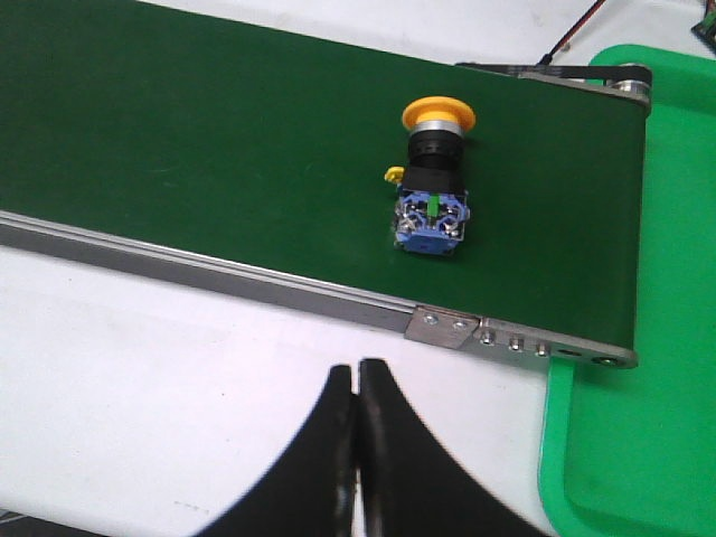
**What depth does the camera see pixel (142, 500) at? A rough figure will do. Reply in plain English.**
It's about 0.31 m away.

**Range to pixel (52, 278)? A rough figure will do. Reply in plain English.**
Somewhere near 0.35 m.

**Depth estimate for pixel (56, 68), please. A rough figure will do. Reply in plain English.**
Approximately 0.32 m.

**Find the distance between pixel (374, 176) and pixel (704, 436). A rough figure will do. Reply in plain English.**
I get 0.25 m.

